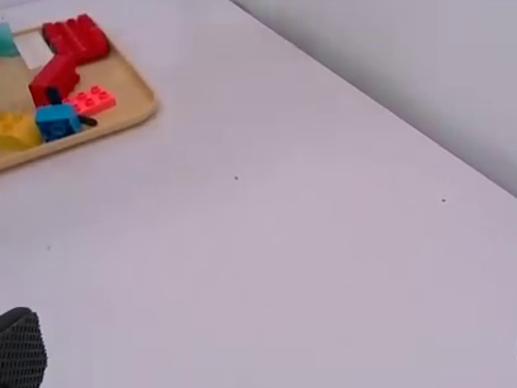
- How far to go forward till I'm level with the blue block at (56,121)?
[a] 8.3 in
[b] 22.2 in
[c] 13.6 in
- [c]
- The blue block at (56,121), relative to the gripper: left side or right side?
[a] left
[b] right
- [a]
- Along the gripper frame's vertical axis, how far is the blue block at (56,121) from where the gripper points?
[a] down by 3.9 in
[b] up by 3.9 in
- [a]
